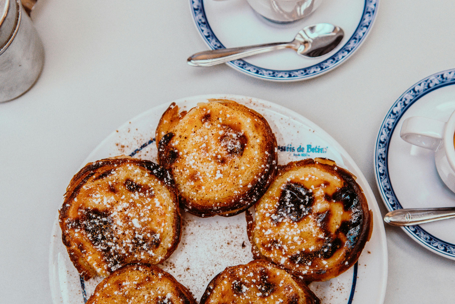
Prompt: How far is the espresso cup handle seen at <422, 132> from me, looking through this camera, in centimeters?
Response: I'd estimate 30.1 cm.

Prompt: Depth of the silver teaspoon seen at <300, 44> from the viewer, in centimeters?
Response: Depth: 35.5 cm.

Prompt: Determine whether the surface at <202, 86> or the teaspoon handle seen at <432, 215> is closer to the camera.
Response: It's the teaspoon handle seen at <432, 215>.

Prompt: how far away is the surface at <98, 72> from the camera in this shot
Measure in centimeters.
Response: Roughly 38.6 cm.

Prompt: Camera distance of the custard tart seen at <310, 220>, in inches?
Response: It's roughly 12.7 in from the lens.

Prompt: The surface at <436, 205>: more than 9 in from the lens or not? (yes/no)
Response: Yes.

